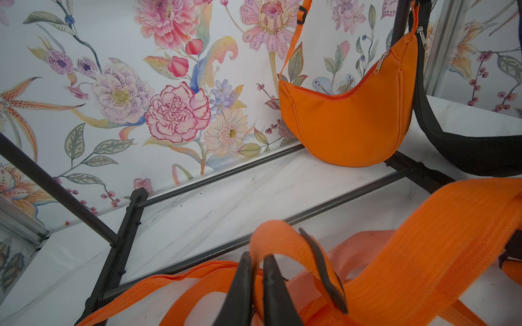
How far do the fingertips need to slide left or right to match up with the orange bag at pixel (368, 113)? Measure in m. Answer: right: 0.210 metres
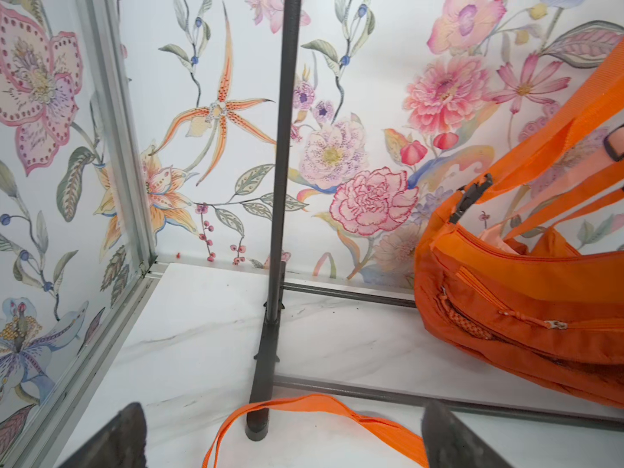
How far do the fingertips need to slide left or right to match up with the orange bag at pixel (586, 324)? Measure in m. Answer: right: 0.350 metres
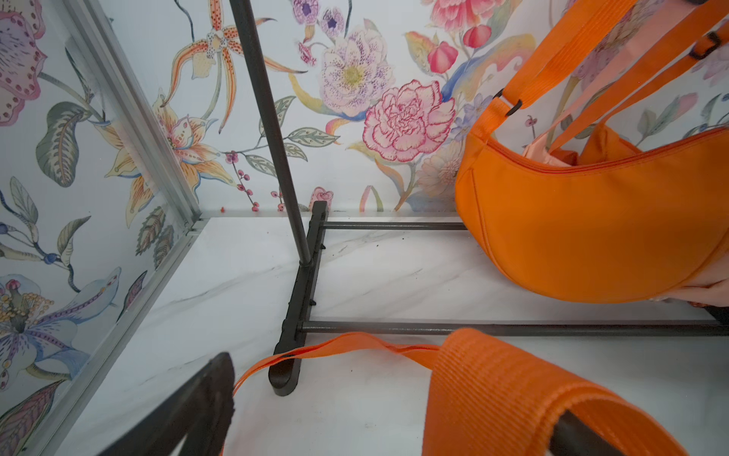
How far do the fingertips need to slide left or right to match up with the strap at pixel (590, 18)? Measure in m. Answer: right: 0.195 metres
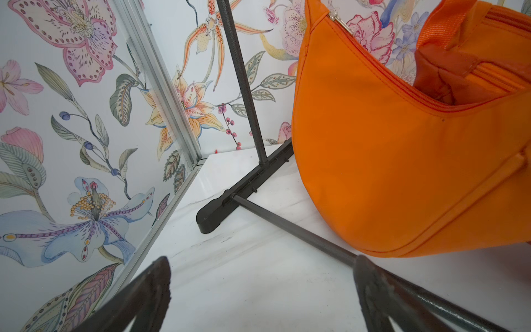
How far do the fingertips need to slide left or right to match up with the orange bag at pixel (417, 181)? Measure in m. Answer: right: 0.119 metres
